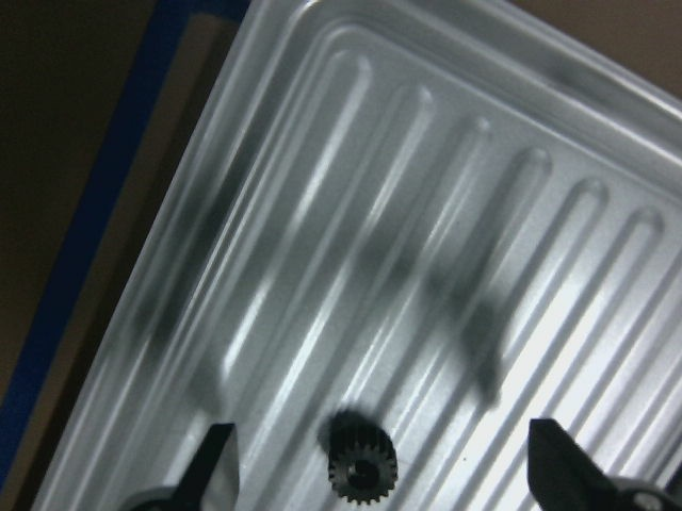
Check whether the distance from the camera to the surface at (370, 398) is below 100 millimeters.
(1) Yes
(2) No
Answer:
2
Check whether the distance from the camera to the surface at (35, 275) is below 60 millimeters.
(1) Yes
(2) No
Answer:
2
Check whether the distance from the camera to the surface at (432, 325) is below 270 millimeters.
(1) Yes
(2) No
Answer:
1
Check whether the distance from the camera to the surface at (12, 448) is below 230 millimeters.
(1) Yes
(2) No
Answer:
1
Check whether the distance from the camera to the surface at (599, 452) is below 74 millimeters.
(1) No
(2) Yes
Answer:
1
Check whether the distance from the camera to the surface at (35, 21) is below 68 millimeters.
(1) Yes
(2) No
Answer:
2
Along the viewing direction, how far away is the surface at (529, 287)?
(1) 155 millimeters
(2) 108 millimeters
Answer:
1
Estimate the distance that separates the surface at (35, 275) and the surface at (370, 398).
(1) 52 millimeters
(2) 111 millimeters
Answer:
2
